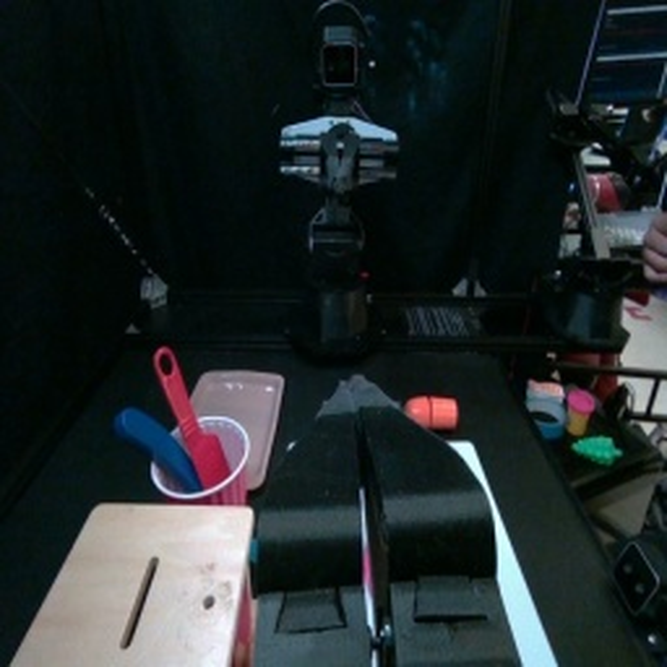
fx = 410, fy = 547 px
The camera is separated from the surface at (386, 384) by 25.0 in.
The camera is separated from the surface at (493, 491) by 19.1 in.
The camera is separated from the surface at (340, 207) by 24.2 in.
The surface at (493, 491) lies at a distance from the surface at (386, 384) of about 8.1 in.
